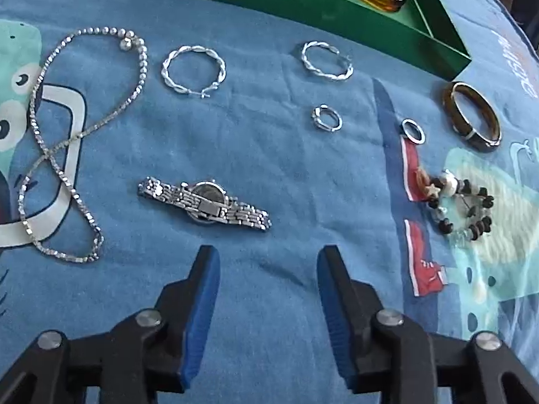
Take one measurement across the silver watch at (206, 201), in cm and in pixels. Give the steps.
Physical span ≈ 6.0 cm
Edge pixels: (138, 193), (254, 207)
Span in the image = sqrt((254 - 138)^2 + (207 - 193)^2) = 117 px
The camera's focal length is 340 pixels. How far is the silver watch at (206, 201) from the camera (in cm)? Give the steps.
Distance = focal length * physical span / span in the image = 340 * 6.0 / 117 = 17.4 cm
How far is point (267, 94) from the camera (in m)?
0.207
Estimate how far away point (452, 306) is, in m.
0.183
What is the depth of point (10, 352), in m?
0.105
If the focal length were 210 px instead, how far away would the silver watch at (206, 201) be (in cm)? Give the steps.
Distance = focal length * physical span / span in the image = 210 * 6.0 / 117 = 10.8 cm
